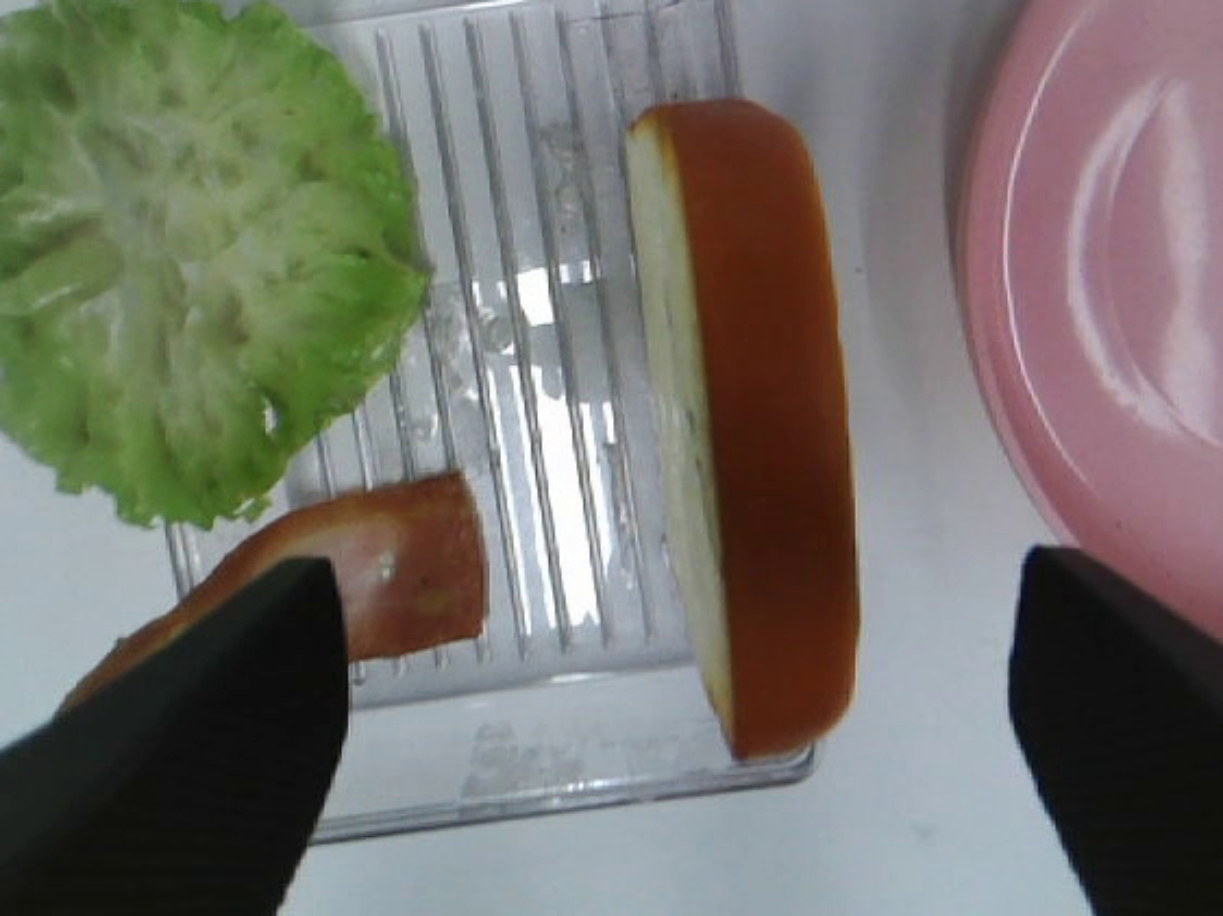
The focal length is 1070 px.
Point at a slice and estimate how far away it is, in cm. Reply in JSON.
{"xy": [738, 301], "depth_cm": 13.5}
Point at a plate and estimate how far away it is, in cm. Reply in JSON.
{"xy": [1169, 214], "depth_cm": 26.6}
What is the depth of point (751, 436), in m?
0.14
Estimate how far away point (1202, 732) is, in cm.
8.4
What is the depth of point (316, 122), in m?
0.25
